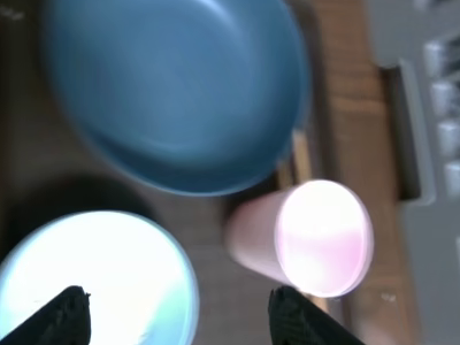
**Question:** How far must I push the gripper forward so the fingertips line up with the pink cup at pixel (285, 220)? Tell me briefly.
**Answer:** Still 5.2 in.

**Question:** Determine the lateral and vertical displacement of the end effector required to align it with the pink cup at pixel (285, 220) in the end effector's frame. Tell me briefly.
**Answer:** Move 2.7 in right and 2.4 in down.

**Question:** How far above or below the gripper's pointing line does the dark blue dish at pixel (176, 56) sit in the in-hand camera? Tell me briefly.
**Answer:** 0.9 in up in the wrist view.

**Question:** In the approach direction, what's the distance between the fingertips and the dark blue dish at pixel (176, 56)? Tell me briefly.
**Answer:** The dark blue dish at pixel (176, 56) is 10.0 in ahead.

